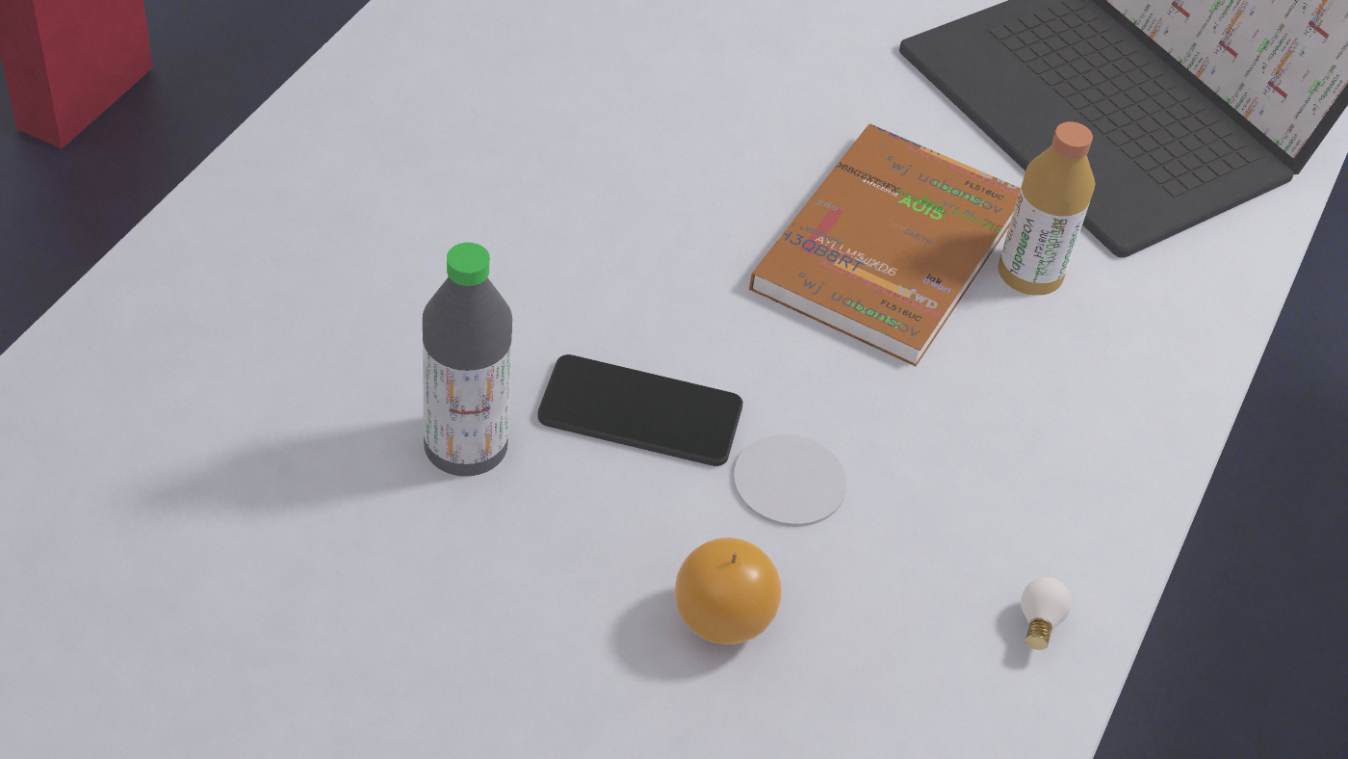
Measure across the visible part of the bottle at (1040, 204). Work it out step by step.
Physical size ≈ 5.7 cm
Edges: (1018, 197), (1083, 219)
Apparent size = sqrt((1083 - 1018)^2 + (219 - 197)^2) = 69 px
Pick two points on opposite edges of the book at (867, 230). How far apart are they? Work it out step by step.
Physical size ≈ 15.9 cm
Edges: (807, 202), (973, 279)
Apparent size = sqrt((973 - 807)^2 + (279 - 202)^2) = 183 px
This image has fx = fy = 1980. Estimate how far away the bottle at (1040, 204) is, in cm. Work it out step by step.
Depth = focal length * physical size / apparent size = 1980 * 5.7 / 69 = 163.6 cm
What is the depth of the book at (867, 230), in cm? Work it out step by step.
Depth = focal length * physical size / apparent size = 1980 * 15.9 / 183 = 172.0 cm
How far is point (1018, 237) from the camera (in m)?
1.658
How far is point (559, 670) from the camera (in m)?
1.400
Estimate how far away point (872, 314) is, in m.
1.630
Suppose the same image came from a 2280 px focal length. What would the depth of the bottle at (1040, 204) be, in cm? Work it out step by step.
Depth = focal length * physical size / apparent size = 2280 * 5.7 / 69 = 188.3 cm
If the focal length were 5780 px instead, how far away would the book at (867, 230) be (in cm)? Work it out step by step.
Depth = focal length * physical size / apparent size = 5780 * 15.9 / 183 = 502.2 cm
